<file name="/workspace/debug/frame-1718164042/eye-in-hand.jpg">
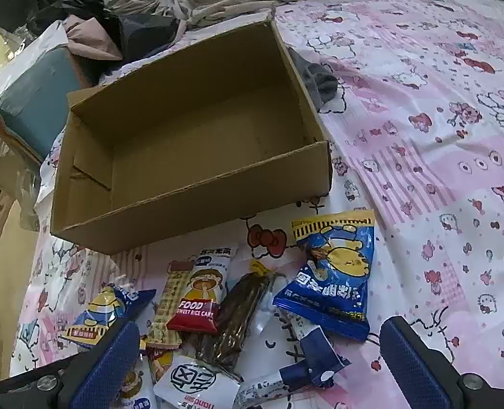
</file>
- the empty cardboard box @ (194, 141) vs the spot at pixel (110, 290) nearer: spot at pixel (110, 290)
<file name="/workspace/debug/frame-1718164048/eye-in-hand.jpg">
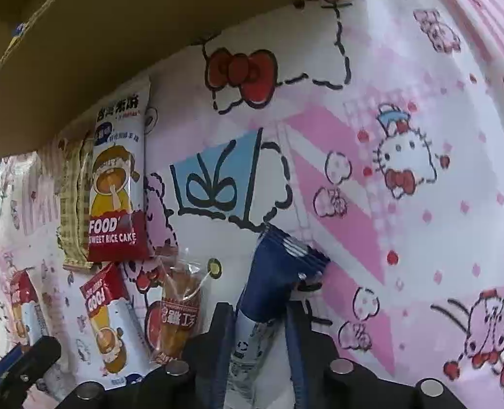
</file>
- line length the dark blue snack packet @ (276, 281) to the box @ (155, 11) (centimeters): 12.2
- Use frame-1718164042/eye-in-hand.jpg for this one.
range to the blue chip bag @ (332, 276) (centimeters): 21.0
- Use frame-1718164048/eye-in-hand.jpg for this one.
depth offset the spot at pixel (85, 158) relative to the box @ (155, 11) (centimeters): 6.0
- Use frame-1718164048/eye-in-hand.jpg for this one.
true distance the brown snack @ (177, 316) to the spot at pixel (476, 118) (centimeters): 15.5
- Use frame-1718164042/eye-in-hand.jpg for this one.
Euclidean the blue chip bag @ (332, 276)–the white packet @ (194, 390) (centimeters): 13.6
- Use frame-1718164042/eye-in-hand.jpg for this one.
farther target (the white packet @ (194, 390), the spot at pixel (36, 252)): spot at pixel (36, 252)
